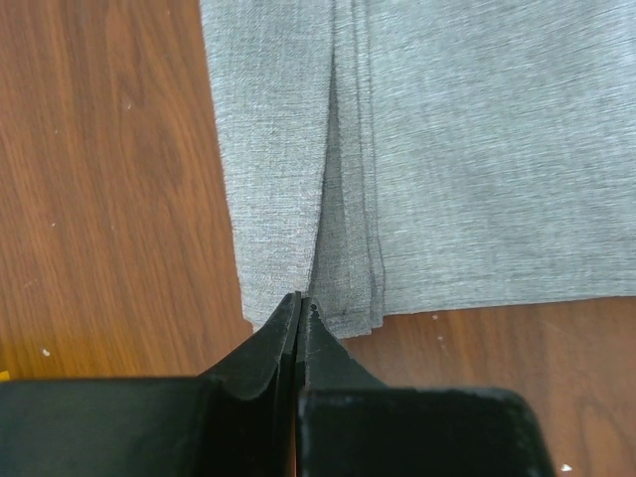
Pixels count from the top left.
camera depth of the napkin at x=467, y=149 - 6 inches.
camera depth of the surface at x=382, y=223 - 7 inches.
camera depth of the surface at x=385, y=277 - 7 inches.
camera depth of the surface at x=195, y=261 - 8 inches.
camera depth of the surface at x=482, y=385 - 7 inches.
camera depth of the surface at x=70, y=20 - 9 inches.
